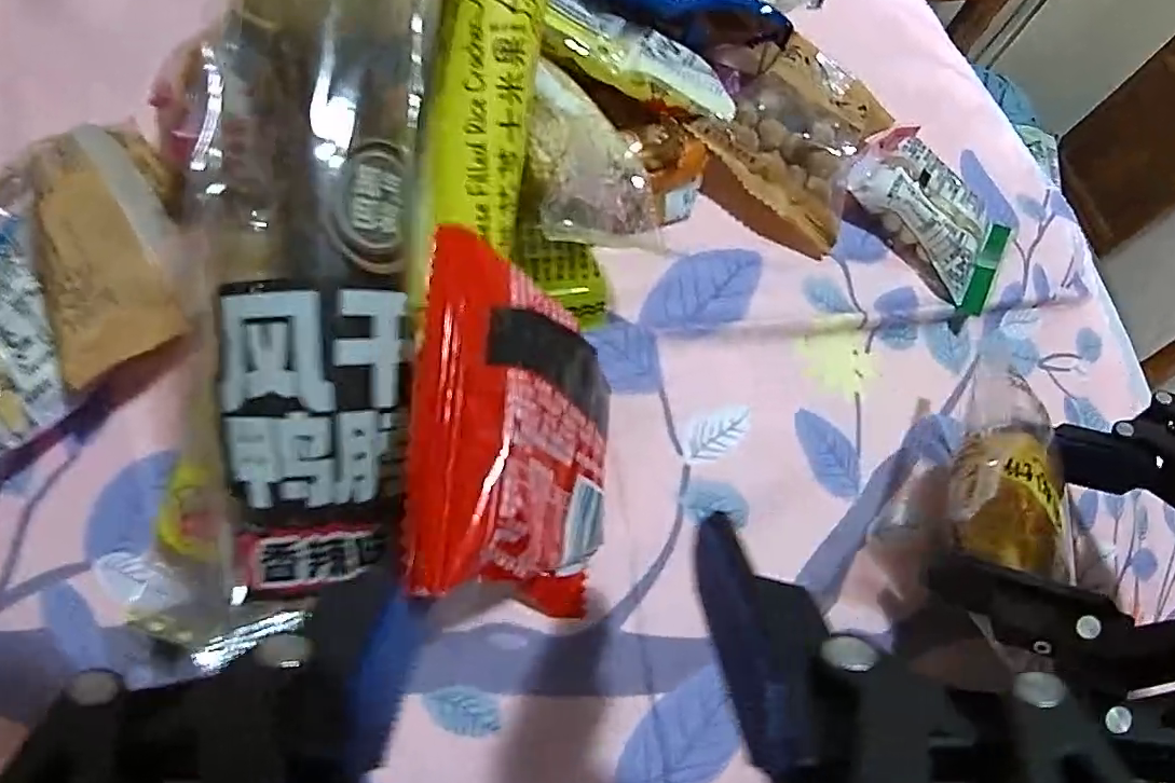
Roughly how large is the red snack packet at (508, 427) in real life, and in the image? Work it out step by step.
True size ≈ 5.4 cm
Edges: (499, 579), (518, 270)
Size in the image = sqrt((518 - 499)^2 + (579 - 270)^2) = 310 px
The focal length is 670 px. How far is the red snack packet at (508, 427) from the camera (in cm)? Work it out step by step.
Distance = focal length * true size / size in the image = 670 * 5.4 / 310 = 11.7 cm
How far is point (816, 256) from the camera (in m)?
0.220
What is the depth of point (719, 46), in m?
0.202
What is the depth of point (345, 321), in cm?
11.3
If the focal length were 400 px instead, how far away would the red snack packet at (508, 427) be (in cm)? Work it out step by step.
Distance = focal length * true size / size in the image = 400 * 5.4 / 310 = 7.0 cm
